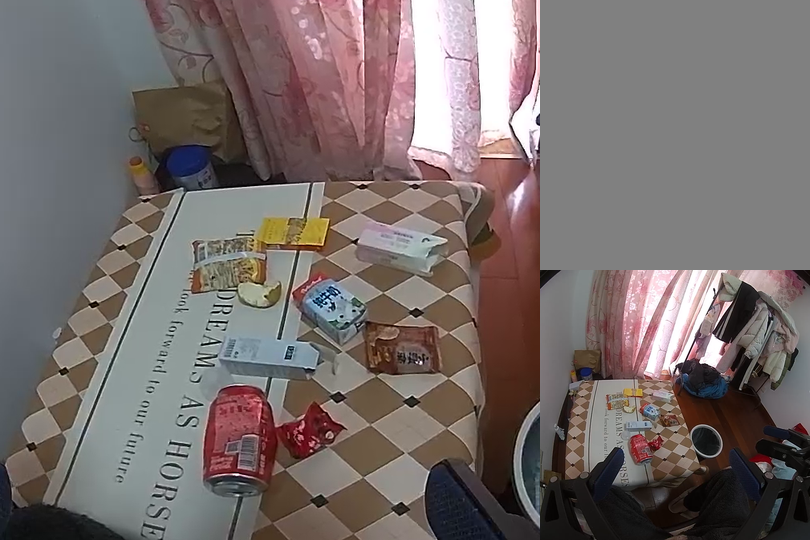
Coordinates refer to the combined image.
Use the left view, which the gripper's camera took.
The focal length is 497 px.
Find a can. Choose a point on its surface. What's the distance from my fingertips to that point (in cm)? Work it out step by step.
Where the fingertips would meet: at (224, 455), depth ≈ 12.9 cm
Can: at (240, 439), depth ≈ 48.4 cm
Forward = object depth − fingertip depth = 48.4 − 12.9 = 35.5 cm
Right of the fingertips ≈ 1.9 cm
Down from the fingertips ≈ 8.4 cm
Distance = √(forward² + right² + down²) = √(35.5² + 1.9² + 8.4²) = 36.5 cm
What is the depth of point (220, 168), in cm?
151.6
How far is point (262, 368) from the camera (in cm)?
56.5
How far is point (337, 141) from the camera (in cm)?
123.5
